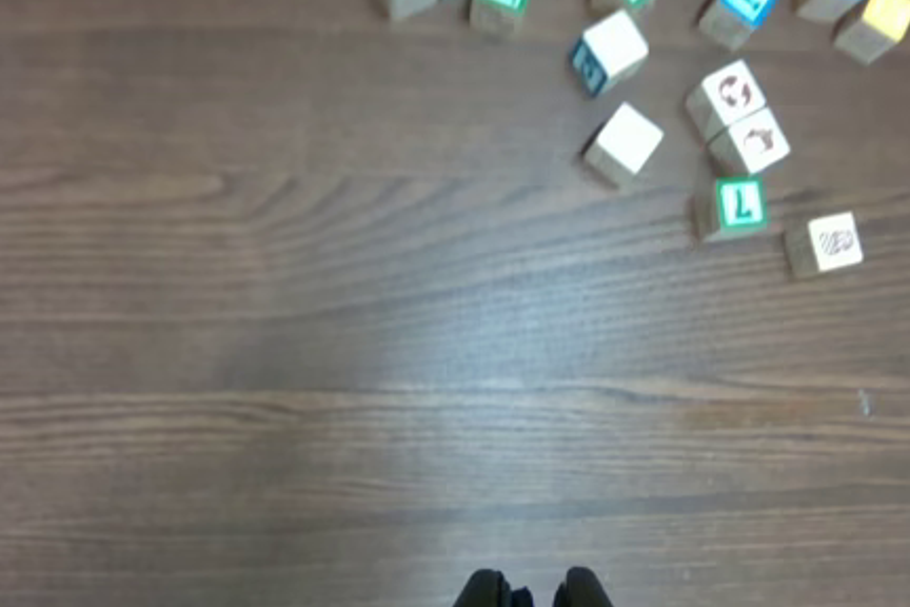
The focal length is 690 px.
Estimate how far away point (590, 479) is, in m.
0.410
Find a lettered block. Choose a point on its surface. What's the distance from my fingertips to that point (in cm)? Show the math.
Where the fingertips would meet: at (509, 606), depth: about 9.5 cm
Lettered block: at (820, 247), depth: about 40.9 cm
Ahead = object depth - fingertip depth = 40.9 - 9.5 = 31.4 cm
Right of the fingertips: about 18.3 cm
Down from the fingertips: about -10.4 cm
Straight-line distance = sqrt(ahead^2 + right^2 + down^2) = sqrt(31.4^2 + 18.3^2 + (-10.4)^2) = 37.8 cm
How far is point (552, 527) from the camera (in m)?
0.404
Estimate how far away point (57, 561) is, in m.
0.360
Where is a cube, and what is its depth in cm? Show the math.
Pixel: (609, 53)
Edge pixels: (578, 71), (639, 34)
Span in the image = sqrt((639 - 578)^2 + (71 - 34)^2) = 71 px
True span: about 4.0 cm
Distance from the camera = focal length * true span / span in the image = 690 * 4.0 / 71 = 38.9 cm
